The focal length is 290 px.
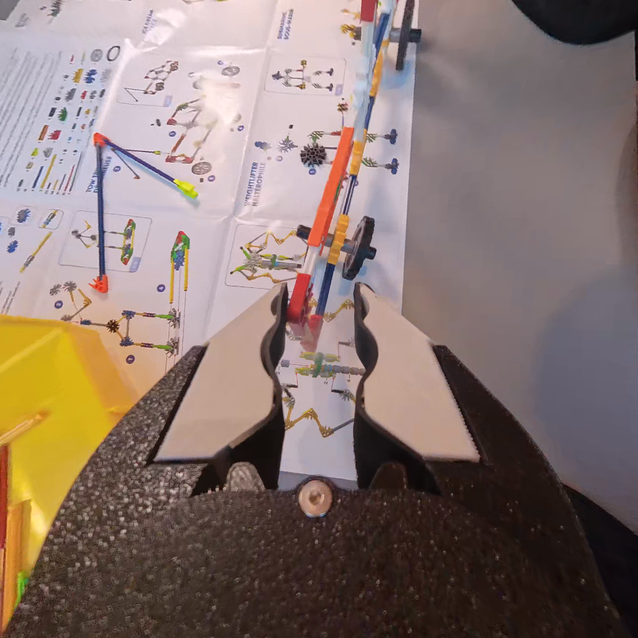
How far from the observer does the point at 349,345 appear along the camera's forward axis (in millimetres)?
211

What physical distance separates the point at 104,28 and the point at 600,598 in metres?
0.509

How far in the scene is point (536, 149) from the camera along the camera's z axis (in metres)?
0.238

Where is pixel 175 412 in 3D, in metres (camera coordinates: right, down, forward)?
(-0.036, 0.024, 0.073)

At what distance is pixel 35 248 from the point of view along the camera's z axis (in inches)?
9.66

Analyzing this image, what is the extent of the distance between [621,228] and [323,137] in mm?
251

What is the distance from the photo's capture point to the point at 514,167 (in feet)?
0.772

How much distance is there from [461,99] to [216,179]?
233 mm

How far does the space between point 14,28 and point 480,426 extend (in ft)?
1.807

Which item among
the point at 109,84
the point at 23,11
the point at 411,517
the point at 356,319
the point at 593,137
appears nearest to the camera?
the point at 411,517

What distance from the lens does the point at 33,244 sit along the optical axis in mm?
246

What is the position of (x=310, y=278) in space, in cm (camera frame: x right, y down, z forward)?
(-0.4, -2.0, 14.1)

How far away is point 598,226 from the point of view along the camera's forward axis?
218mm

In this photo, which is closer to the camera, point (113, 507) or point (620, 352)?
point (113, 507)

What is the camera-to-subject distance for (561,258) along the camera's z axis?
0.214 metres

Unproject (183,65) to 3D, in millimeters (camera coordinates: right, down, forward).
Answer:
(-135, -253, 286)

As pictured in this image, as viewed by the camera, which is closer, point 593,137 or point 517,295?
point 517,295

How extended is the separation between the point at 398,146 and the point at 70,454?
34.9 cm

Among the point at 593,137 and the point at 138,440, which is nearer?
the point at 138,440

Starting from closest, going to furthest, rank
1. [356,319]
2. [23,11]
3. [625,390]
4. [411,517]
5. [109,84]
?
[411,517] → [356,319] → [625,390] → [109,84] → [23,11]

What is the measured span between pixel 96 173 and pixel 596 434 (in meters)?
0.442

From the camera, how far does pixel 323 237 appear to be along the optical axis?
5.82 inches

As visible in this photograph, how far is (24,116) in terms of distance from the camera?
280 millimetres
